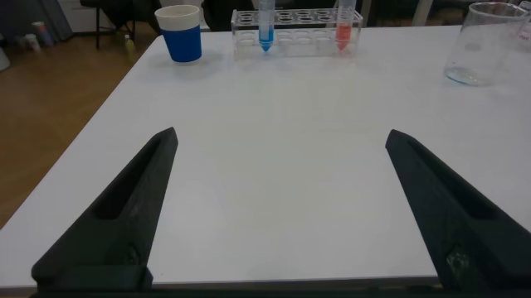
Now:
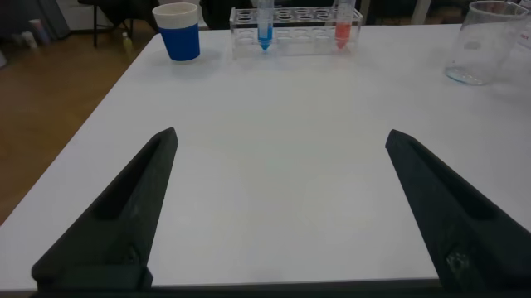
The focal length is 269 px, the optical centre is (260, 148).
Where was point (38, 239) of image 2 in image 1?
[42, 238]
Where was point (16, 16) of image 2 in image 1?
[19, 19]
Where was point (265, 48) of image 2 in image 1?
[266, 49]
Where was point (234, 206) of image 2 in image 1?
[235, 205]
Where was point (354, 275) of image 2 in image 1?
[354, 273]
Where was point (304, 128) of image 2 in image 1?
[305, 129]
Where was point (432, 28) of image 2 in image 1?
[433, 29]
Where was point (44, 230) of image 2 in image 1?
[48, 229]
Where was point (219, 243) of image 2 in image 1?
[220, 242]
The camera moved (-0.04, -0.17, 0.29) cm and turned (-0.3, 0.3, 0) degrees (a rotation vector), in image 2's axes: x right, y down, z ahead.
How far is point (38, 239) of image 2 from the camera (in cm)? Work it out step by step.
Match in image 1: (42, 238)
Lens distortion: small
With the camera's turn undone = (42, 238) rotated by (0.3, -0.3, 0) degrees = (40, 237)
Parallax in x = 40 − 38 = 2 px, too small to triangulate
Estimated depth ≈ 24.6 cm
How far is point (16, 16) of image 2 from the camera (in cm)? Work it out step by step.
Match in image 1: (19, 19)
Lens distortion: small
With the camera's turn undone = (19, 19) rotated by (0.3, -0.3, 0) degrees = (16, 17)
Parallax in y = 17 − 16 = 1 px, too small to triangulate
Estimated depth ≈ 246.1 cm
